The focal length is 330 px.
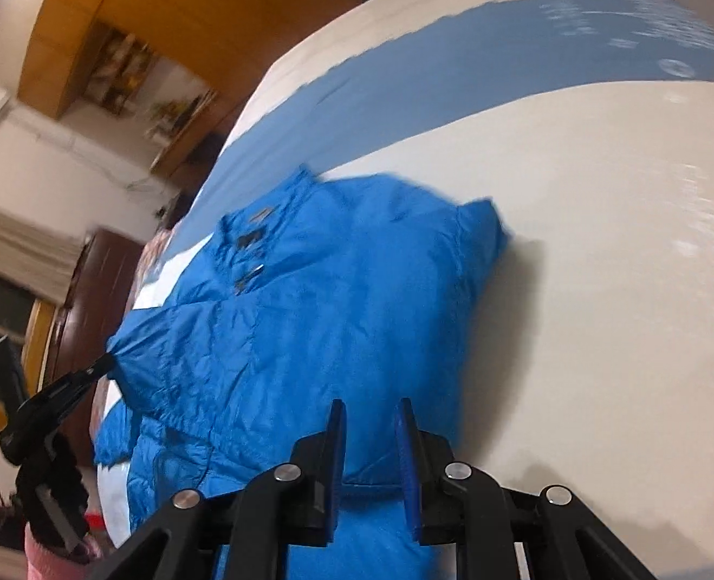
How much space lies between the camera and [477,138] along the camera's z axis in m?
0.245

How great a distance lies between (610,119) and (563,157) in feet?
0.201

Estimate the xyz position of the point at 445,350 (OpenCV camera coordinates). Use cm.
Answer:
(4.3, 2.9, 15.6)

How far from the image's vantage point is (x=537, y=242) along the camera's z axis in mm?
186

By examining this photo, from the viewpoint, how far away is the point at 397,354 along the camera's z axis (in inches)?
6.19

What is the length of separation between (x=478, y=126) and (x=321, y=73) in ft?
1.362

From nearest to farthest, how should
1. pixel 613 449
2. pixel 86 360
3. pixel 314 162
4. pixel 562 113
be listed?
pixel 613 449 → pixel 562 113 → pixel 314 162 → pixel 86 360

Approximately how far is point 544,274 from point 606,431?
3.87 inches

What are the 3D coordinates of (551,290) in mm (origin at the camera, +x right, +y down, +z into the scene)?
(113, -2, 171)

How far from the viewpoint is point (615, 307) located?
0.469 ft

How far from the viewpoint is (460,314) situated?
0.536 ft

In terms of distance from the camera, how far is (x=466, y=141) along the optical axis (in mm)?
251

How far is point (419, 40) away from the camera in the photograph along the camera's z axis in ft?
1.239

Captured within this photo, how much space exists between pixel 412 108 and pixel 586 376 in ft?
0.976

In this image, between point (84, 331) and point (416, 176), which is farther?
point (84, 331)

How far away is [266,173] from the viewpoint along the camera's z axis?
45.2 cm

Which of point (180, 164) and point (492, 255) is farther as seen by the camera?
point (180, 164)
